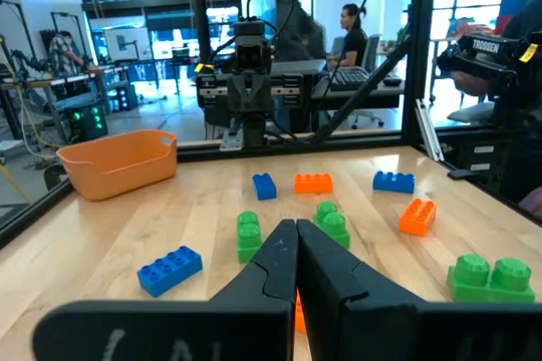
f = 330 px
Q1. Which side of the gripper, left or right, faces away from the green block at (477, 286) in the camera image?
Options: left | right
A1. left

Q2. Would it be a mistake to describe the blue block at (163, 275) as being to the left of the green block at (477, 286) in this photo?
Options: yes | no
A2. no

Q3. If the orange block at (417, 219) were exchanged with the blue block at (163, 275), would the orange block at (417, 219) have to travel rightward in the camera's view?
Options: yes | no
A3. no

